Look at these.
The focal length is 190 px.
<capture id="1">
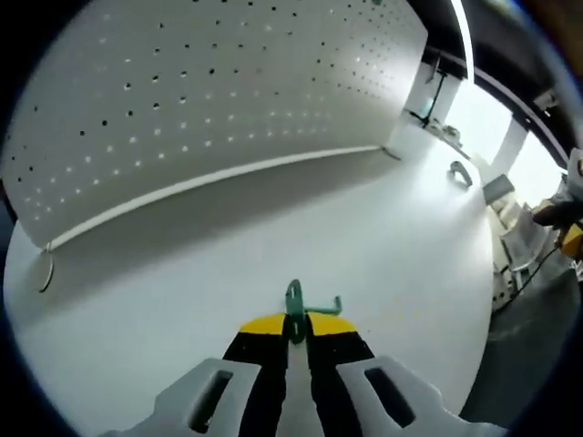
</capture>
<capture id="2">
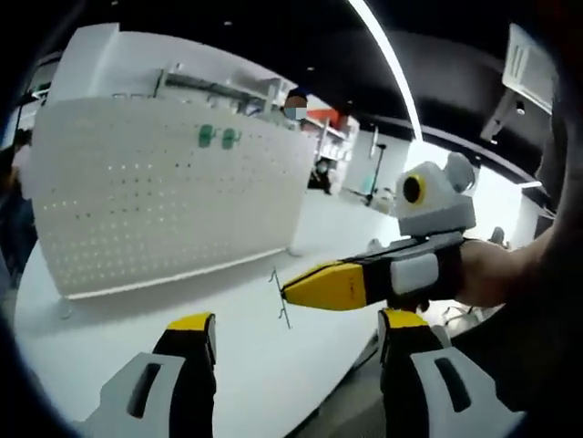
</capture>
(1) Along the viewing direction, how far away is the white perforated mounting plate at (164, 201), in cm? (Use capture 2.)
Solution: Roughly 30.3 centimeters
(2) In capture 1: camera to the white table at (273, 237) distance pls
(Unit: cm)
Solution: Roughly 17.5 centimeters
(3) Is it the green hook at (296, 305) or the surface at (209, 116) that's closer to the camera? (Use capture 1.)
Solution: The green hook at (296, 305)
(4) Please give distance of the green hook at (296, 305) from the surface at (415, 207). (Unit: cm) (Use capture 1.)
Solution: Roughly 26.1 centimeters
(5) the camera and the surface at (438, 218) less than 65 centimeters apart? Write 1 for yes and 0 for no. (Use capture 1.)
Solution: 1
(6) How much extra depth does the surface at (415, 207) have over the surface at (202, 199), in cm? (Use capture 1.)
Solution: Roughly 8.2 centimeters
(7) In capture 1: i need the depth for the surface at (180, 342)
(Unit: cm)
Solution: Roughly 9.5 centimeters
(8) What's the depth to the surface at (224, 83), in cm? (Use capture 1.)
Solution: Roughly 14.1 centimeters
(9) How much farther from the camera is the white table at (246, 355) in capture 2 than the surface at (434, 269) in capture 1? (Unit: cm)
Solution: 7.9 centimeters
